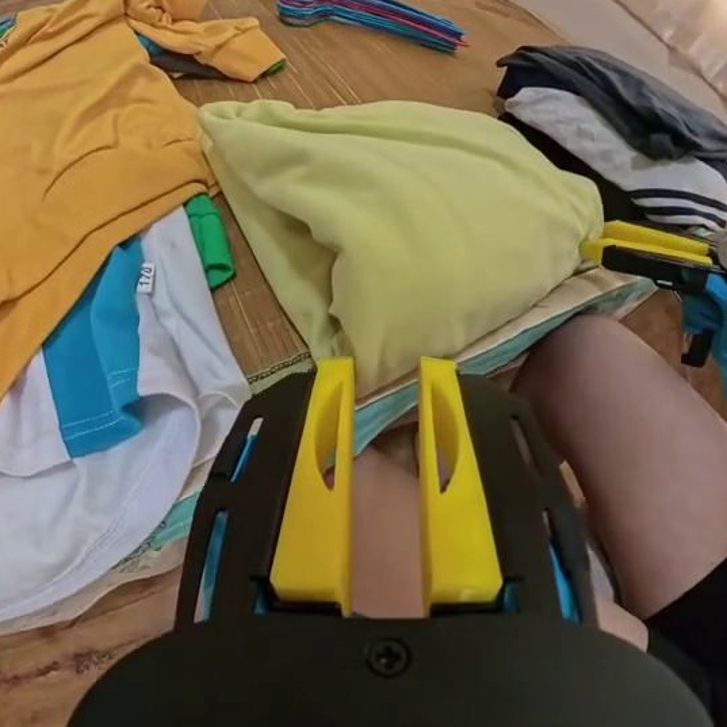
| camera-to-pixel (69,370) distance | 19.2 centimetres |
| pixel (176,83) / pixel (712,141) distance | 67.7 centimetres |
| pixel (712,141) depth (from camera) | 31.0 centimetres |
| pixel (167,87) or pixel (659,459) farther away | Pixel (167,87) |
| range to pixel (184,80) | 35.3 centimetres |
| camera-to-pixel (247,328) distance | 24.6 centimetres |
